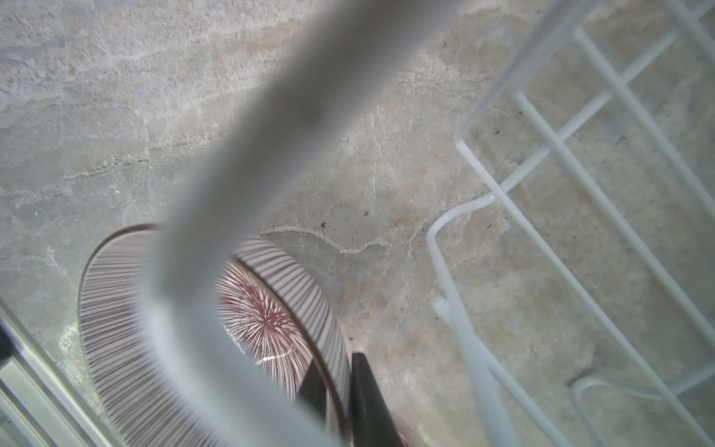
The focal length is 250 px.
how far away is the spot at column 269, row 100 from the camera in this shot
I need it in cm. 12.5 cm
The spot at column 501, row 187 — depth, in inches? 4.7 in
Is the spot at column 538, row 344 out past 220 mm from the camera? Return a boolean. False
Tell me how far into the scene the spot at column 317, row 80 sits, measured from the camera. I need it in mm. 121 mm
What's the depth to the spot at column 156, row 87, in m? 0.130 m
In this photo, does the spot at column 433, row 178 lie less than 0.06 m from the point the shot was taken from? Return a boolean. False
